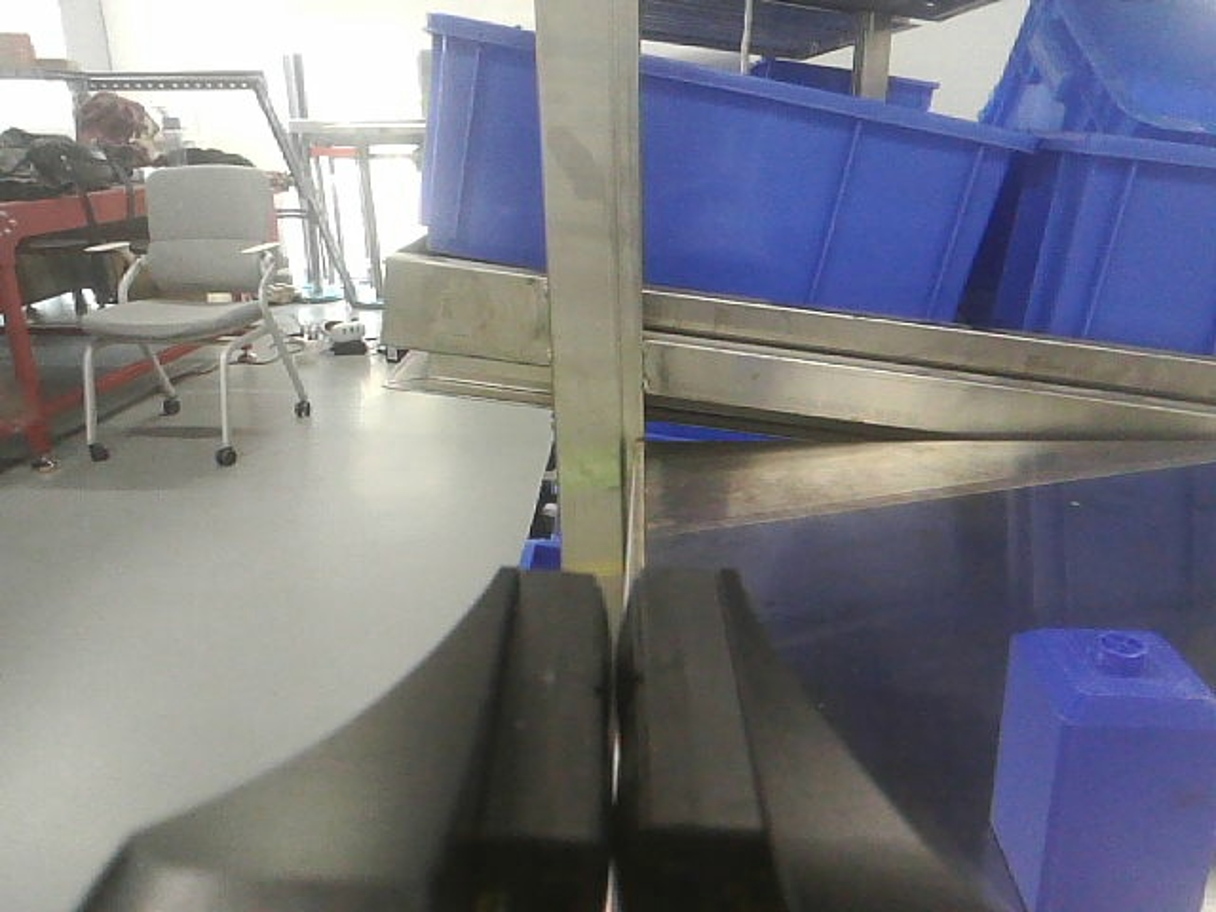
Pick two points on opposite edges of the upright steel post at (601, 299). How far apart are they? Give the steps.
True size ≈ 6.1 cm
Edge pixels: (549, 300), (640, 299)
Size in pixels = √((640 - 549)² + (300 - 299)²) = 91 px
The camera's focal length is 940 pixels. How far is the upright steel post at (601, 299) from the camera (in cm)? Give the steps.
Distance = focal length × true size / size in pixels = 940 × 6.1 / 91 = 63.0 cm
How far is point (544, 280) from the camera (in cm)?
65.7
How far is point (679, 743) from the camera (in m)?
0.080
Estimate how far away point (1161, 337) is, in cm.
70.3
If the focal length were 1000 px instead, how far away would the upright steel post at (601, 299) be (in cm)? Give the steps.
Distance = focal length × true size / size in pixels = 1000 × 6.1 / 91 = 67.0 cm
